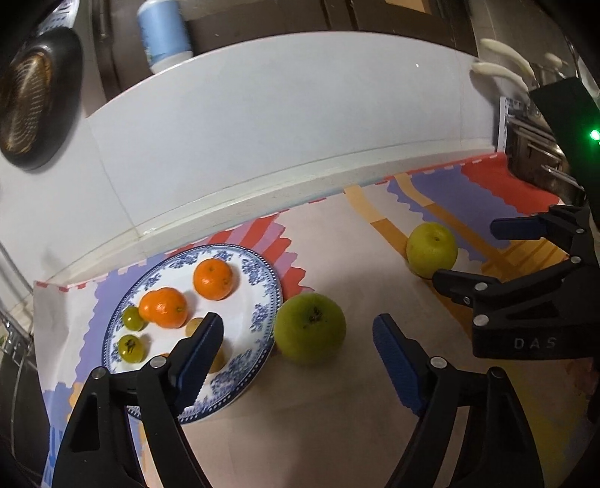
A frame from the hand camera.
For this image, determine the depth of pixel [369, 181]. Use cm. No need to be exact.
Around 32 cm
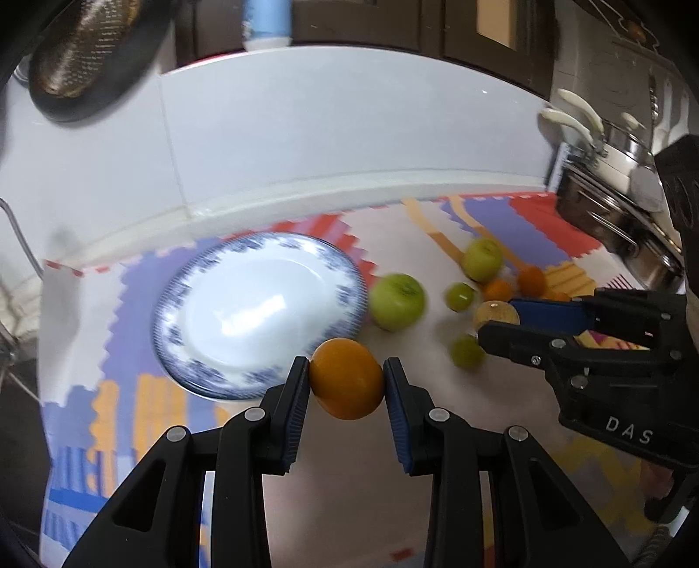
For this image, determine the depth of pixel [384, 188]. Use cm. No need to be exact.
Around 37 cm
